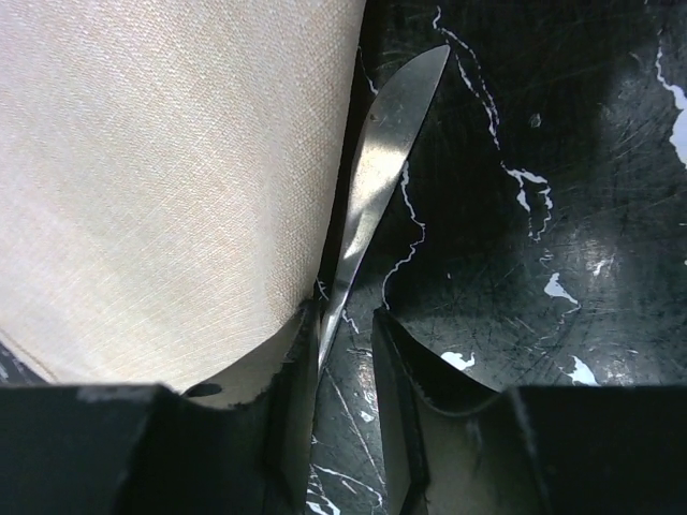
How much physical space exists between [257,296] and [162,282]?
50 millimetres

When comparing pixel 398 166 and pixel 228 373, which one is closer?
pixel 228 373

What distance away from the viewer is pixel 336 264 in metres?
0.145

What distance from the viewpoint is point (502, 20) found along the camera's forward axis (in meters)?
0.092

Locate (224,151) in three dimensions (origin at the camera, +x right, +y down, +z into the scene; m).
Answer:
(-0.039, -0.035, 0.134)

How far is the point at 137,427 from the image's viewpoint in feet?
0.105

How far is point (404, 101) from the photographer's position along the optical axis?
10.9 centimetres

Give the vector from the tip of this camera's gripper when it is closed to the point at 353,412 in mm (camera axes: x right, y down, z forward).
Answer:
(4, 48, 38)

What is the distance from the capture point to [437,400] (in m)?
0.070

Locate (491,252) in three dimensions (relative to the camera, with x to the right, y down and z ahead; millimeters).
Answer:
(42, -3, 123)

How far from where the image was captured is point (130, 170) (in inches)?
6.08

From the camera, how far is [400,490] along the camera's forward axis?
3.05 inches

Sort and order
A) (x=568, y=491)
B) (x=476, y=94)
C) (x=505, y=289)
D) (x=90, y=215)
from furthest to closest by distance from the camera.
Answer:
(x=90, y=215)
(x=505, y=289)
(x=476, y=94)
(x=568, y=491)

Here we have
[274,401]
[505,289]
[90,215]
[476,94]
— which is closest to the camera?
[274,401]

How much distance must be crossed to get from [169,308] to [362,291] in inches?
3.86

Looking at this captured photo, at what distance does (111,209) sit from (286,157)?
93 mm

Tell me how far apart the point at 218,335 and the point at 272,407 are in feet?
0.425

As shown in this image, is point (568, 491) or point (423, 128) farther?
point (423, 128)

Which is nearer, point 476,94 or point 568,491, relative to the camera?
point 568,491

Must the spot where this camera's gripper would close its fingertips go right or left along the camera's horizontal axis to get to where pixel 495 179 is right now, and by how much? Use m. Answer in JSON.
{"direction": "right", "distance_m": 0.041}

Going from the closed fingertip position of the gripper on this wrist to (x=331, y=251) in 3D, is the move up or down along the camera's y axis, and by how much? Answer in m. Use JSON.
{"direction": "up", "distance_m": 0.023}

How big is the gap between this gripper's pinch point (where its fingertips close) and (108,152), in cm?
10.5

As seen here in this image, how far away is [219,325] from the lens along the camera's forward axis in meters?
0.184

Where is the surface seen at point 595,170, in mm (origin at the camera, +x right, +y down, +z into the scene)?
(60, -22, 101)

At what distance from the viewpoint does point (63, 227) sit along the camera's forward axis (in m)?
0.190

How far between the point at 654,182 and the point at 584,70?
3.2 centimetres

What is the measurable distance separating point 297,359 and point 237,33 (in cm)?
8.7
